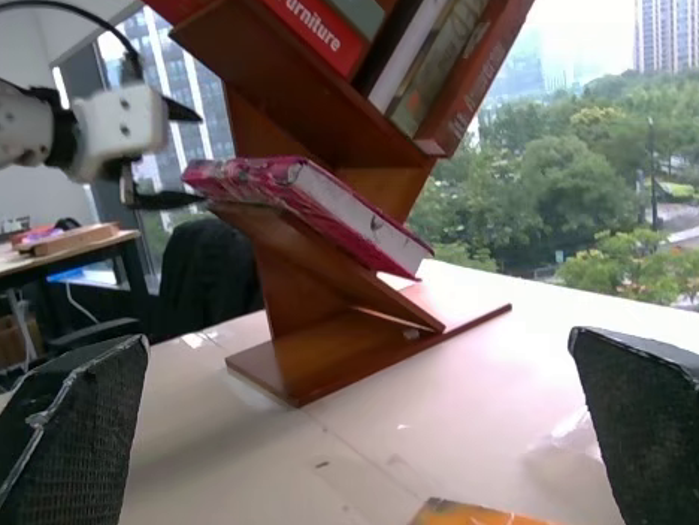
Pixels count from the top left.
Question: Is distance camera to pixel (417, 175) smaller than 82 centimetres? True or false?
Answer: true

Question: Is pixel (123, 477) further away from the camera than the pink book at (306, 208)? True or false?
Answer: false

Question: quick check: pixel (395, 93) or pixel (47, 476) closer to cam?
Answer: pixel (47, 476)

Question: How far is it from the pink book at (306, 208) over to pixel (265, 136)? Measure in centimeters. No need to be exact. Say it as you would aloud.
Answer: twenty-one centimetres

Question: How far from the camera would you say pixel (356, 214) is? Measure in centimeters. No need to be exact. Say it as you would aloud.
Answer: forty-five centimetres

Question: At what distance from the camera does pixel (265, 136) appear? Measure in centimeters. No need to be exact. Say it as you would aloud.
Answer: sixty-four centimetres

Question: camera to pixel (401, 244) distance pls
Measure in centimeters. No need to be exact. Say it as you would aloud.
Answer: forty-nine centimetres

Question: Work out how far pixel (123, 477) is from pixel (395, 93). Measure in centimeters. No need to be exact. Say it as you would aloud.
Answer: fifty centimetres

